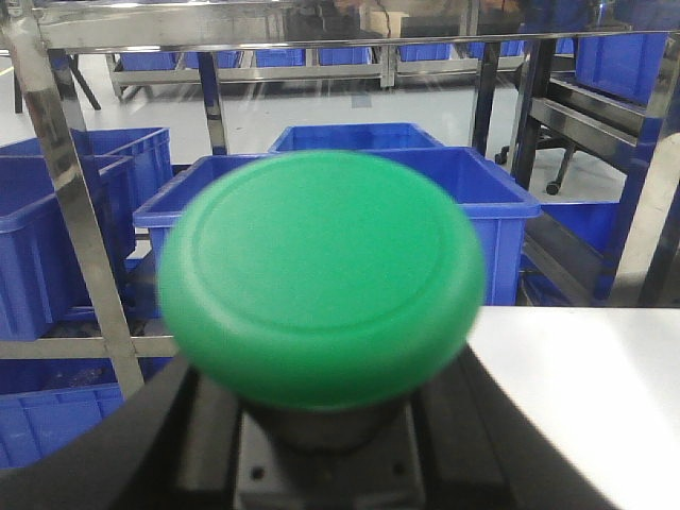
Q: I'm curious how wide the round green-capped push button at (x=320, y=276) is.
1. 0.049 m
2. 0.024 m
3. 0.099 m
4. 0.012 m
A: 1
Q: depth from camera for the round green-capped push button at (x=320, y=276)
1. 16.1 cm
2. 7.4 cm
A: 2
